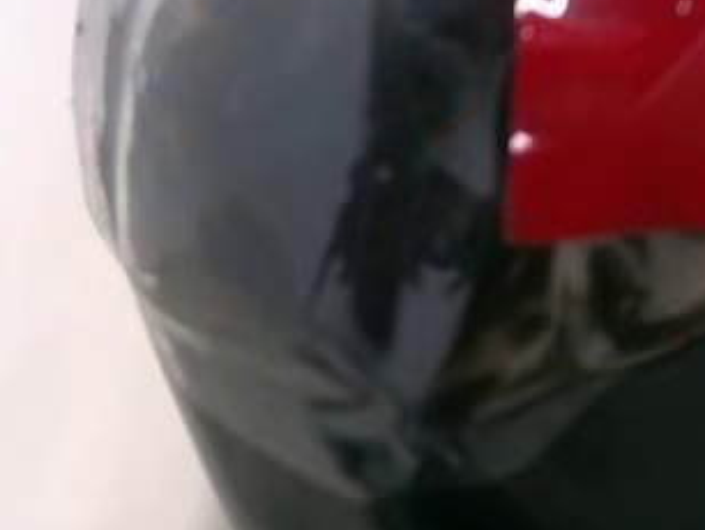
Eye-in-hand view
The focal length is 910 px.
Query: i need the depth for the surface at (24,418)
Result: The photo places the surface at (24,418) at a depth of 7.3 inches.
Query: i need the depth for the surface at (17,432)
Result: The estimated depth of the surface at (17,432) from the camera is 7.2 inches.
Query: How far off is the surface at (153,510) from whoever took this picture?
Result: The camera is separated from the surface at (153,510) by 6.5 inches.
Query: Not the pixel distance, the real one: how far is the surface at (42,480) from the surface at (24,418)?
Result: The distance from the surface at (42,480) to the surface at (24,418) is 0.7 inches.
Query: Guess how far the surface at (42,480) is from the lens.
Result: The scene depth at the surface at (42,480) is 6.8 inches.
Query: What depth does the camera see the surface at (81,478) at?
Result: Looking through the camera, the surface at (81,478) is about 6.8 inches away.
Query: Could you work out the distance between the surface at (81,478) and the surface at (17,432)?
Result: The segment joining the surface at (81,478) and the surface at (17,432) has a length of 0.8 inches.
